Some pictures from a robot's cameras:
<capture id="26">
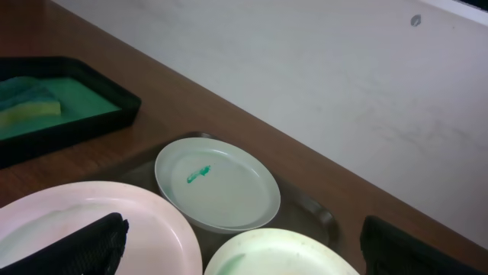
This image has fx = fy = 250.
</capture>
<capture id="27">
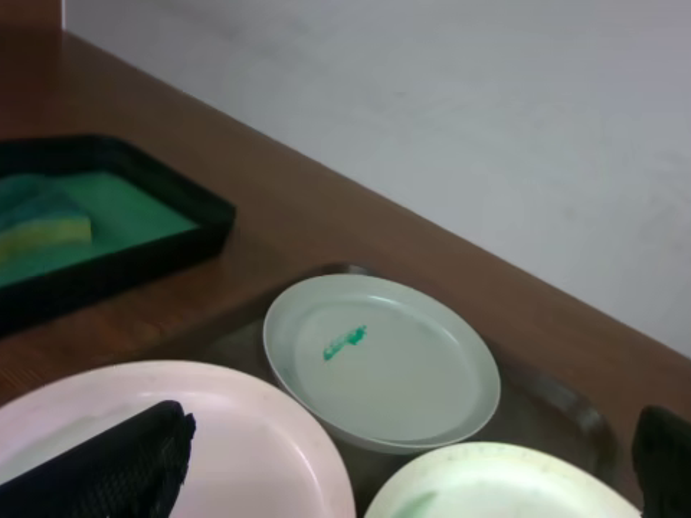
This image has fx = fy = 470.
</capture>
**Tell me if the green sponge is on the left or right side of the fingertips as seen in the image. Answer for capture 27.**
left

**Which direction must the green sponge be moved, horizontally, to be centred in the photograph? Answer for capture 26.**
right

